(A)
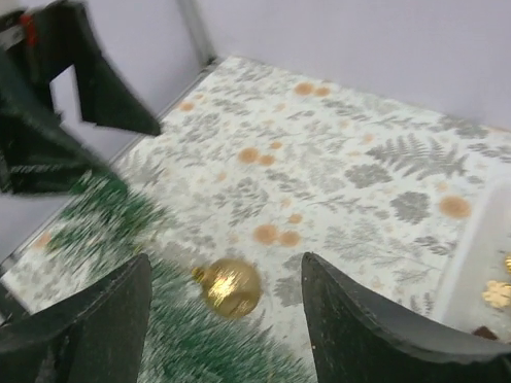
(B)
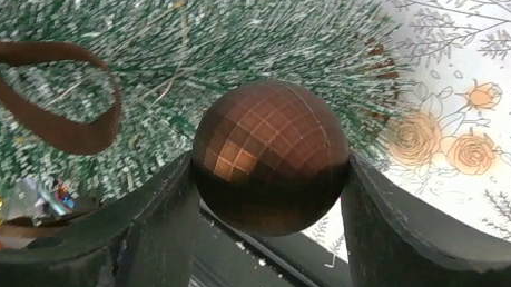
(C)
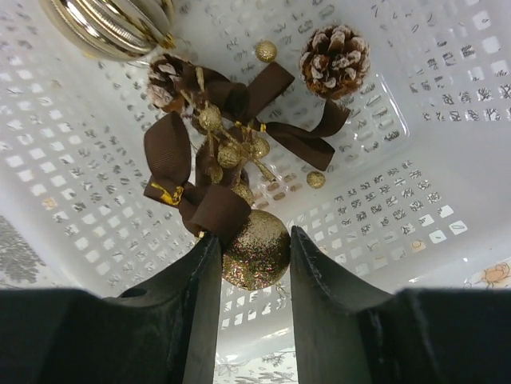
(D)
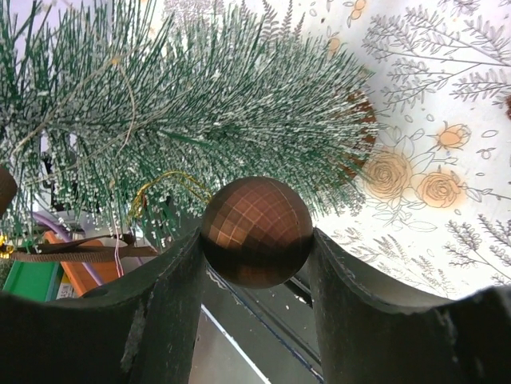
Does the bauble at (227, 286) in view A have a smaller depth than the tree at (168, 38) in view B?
No
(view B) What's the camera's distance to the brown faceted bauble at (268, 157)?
0.12 m
